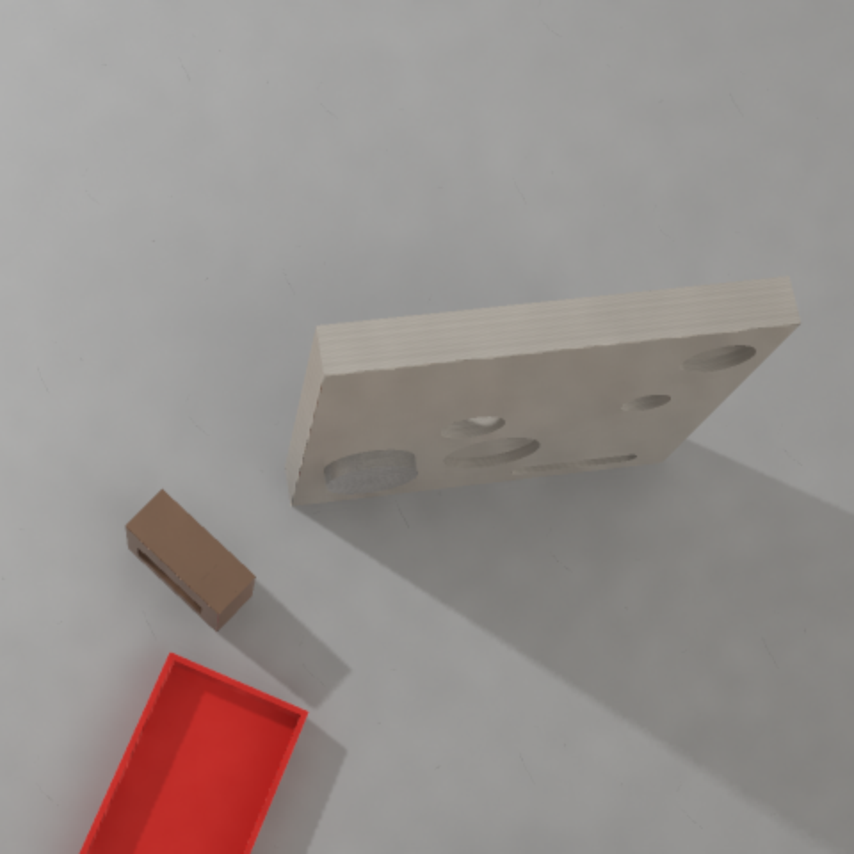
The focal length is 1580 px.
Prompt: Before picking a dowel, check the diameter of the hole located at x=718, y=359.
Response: about 3 centimetres

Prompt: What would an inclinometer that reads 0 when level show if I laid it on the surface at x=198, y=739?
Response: about 0 degrees

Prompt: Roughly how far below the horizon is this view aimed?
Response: about 70 degrees

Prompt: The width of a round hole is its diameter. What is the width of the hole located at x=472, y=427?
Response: about 3 centimetres

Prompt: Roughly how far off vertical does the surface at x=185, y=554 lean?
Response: about 90 degrees

